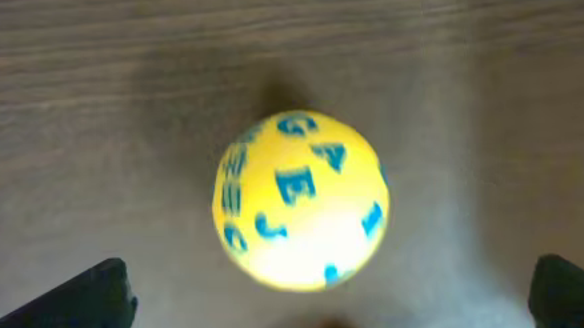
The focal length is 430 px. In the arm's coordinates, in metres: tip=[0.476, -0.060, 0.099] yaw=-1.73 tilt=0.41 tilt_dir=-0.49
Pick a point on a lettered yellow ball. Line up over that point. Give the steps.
Lettered yellow ball: at (300, 194)
Where the gripper would land: (314, 224)
Error right in the picture ≈ -0.005 m
Error up in the picture ≈ 0.010 m
Picture right, in the arm's axes = (cos(yaw), sin(yaw)) = (cos(-1.73), sin(-1.73)) = (-0.159, -0.987)
Picture up, in the arm's axes = (-sin(yaw), cos(yaw)) = (0.987, -0.159)
Move = error right × picture right + error up × picture up = -0.005 × (-0.159, -0.987) + 0.010 × (0.987, -0.159) = (0.011, 0.003) m
Goal = tip + move = (0.476, -0.060) + (0.011, 0.003) = (0.487, -0.057) m
Length of the move = √(0.011² + 0.003²) = 0.011 m
Lined up before the move (within 0.02 m)? 0.011 < 0.02, so yes
